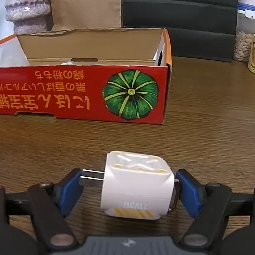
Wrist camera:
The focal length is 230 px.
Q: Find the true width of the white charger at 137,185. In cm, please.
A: 5.1 cm
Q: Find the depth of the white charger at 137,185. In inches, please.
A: 4.6 in
